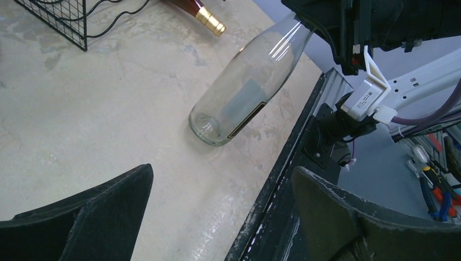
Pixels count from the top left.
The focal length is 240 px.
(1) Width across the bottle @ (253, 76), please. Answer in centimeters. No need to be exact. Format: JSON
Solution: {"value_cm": 8}
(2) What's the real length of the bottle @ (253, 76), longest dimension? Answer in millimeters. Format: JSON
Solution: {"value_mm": 227}
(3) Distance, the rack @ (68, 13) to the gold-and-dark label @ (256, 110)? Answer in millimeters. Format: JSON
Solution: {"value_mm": 343}
